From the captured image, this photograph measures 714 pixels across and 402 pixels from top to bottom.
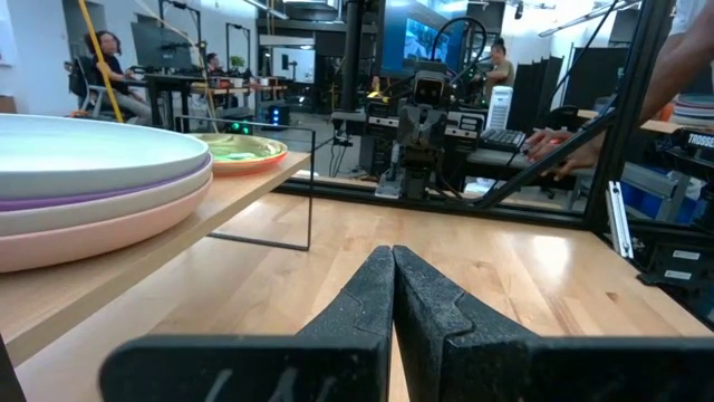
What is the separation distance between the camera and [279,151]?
1.400 feet

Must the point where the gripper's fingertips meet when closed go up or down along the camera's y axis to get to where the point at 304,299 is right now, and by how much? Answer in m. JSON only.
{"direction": "down", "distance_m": 0.091}

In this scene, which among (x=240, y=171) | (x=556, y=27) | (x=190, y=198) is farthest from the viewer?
(x=556, y=27)

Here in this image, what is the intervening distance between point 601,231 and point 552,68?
4.059 m

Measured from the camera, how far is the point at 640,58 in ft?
2.040

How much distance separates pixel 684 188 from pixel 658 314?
2.049 meters

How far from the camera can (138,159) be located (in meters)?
0.269

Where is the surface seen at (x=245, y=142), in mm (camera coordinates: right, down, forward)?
(-144, -79, 458)

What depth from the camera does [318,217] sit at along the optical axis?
674 mm

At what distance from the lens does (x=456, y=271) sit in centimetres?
51.4

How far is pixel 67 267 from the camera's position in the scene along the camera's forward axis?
0.563ft

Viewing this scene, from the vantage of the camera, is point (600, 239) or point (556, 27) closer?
point (600, 239)

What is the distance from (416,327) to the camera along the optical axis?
76 mm

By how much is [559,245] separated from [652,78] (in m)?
0.376

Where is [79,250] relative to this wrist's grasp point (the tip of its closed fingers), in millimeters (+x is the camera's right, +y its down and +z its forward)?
(-140, 2, 56)

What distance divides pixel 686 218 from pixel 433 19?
1.869m

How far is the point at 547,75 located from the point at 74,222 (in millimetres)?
4674

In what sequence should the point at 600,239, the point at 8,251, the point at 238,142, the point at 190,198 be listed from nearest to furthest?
the point at 8,251
the point at 190,198
the point at 238,142
the point at 600,239

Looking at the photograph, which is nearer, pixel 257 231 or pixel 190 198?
pixel 190 198

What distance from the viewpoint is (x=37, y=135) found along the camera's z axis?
268mm

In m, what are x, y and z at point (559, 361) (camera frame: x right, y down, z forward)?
(0.020, 0.015, 0.035)

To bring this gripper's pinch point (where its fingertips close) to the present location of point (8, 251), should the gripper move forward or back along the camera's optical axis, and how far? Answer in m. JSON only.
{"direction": "forward", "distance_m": 0.036}

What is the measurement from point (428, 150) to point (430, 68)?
0.523 ft

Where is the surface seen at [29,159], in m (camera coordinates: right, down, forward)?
(-0.234, -0.032, 0.253)

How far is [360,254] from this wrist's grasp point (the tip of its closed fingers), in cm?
43.9

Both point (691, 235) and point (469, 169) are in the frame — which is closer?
point (691, 235)

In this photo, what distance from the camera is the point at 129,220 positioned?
0.177 metres
